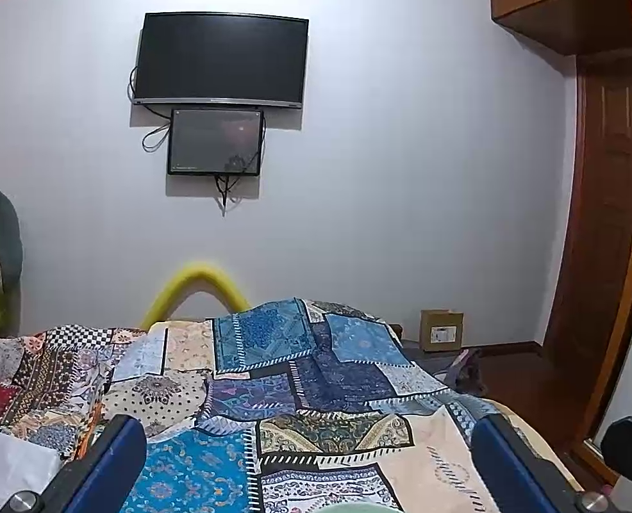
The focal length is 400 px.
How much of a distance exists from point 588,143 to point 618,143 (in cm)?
24.4

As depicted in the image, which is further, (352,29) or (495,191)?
(495,191)

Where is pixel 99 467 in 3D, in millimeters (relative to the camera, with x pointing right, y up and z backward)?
(-53, -49, -74)

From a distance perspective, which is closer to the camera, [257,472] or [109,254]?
[257,472]

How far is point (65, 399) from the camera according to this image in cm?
82.5

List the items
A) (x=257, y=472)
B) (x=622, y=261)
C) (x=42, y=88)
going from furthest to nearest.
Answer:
(x=622, y=261) > (x=42, y=88) > (x=257, y=472)

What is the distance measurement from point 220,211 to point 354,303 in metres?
0.78

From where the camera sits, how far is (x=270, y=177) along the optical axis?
1.71m

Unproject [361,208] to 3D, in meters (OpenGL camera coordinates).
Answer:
(0.212, 0.228, -1.842)

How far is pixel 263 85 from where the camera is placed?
1564 mm

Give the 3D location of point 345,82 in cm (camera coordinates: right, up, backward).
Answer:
(13.5, 81.3, -171.0)

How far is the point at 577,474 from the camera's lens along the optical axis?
112.2cm

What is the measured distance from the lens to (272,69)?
1560mm

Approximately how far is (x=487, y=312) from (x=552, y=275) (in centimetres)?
56.9

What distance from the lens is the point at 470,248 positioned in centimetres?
204.3

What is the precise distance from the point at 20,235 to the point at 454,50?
2.32m

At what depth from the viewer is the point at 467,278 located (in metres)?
2.08

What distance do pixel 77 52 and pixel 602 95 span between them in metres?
2.78

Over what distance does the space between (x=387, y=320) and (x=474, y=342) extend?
0.65 metres

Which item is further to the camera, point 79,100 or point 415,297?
point 415,297

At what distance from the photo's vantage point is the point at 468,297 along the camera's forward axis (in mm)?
2105

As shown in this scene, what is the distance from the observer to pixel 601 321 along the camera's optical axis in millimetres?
1760

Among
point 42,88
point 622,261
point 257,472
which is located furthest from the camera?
point 622,261
